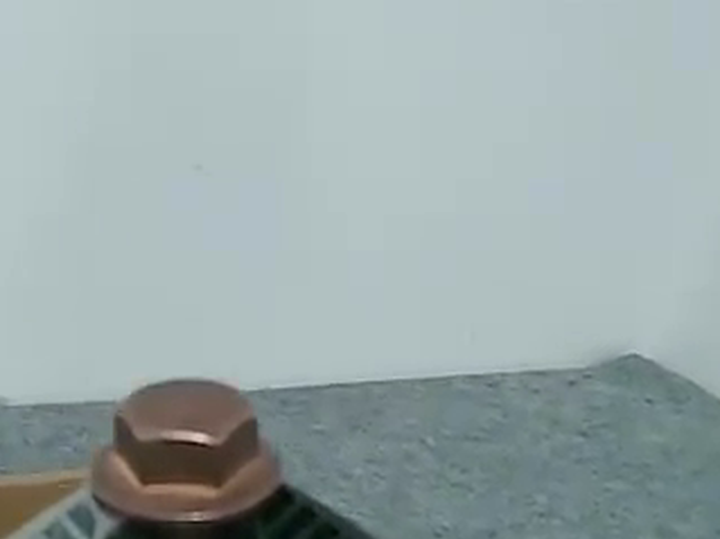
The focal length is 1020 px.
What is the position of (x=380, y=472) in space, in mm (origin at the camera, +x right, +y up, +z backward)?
(12, -115, -574)

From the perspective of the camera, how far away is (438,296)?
701mm

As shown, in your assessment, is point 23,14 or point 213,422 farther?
point 23,14

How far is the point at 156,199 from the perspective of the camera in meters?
0.557

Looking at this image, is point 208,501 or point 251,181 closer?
point 208,501

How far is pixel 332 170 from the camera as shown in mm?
609

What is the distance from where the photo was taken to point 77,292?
555 millimetres

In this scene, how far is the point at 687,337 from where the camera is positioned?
0.837 metres

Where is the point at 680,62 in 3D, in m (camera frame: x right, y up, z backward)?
(0.213, 0.138, -0.716)

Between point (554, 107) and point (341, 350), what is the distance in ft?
0.683

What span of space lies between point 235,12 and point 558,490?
1.056ft

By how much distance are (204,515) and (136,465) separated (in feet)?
0.034

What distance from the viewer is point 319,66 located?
0.571m

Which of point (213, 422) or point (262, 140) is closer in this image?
point (213, 422)

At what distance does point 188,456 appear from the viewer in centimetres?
11.4

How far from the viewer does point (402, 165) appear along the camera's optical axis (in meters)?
0.635

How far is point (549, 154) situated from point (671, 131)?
0.108 m
